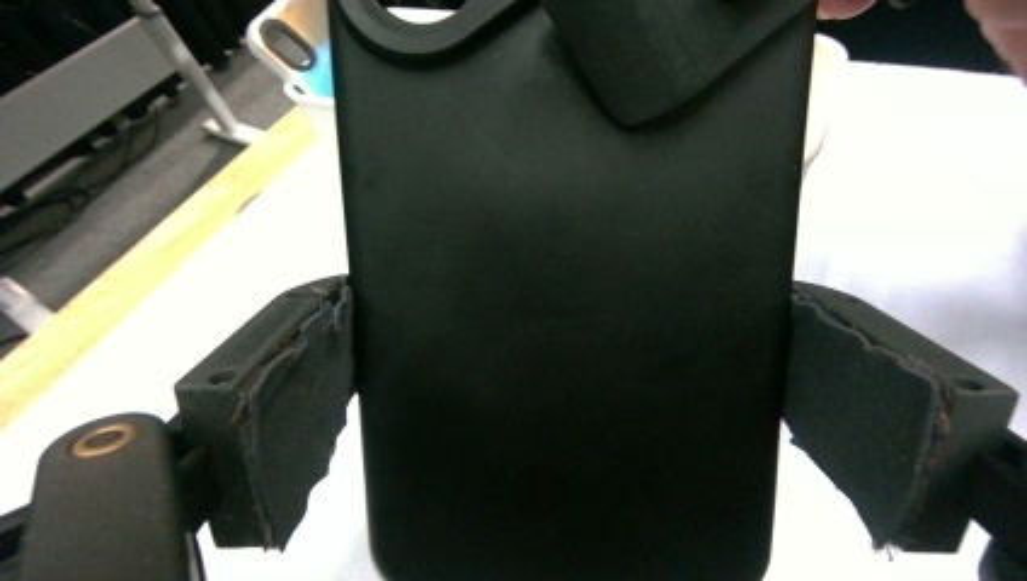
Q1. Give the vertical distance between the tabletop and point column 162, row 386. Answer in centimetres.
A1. 0.0

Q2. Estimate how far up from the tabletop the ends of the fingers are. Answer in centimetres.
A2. 14.0

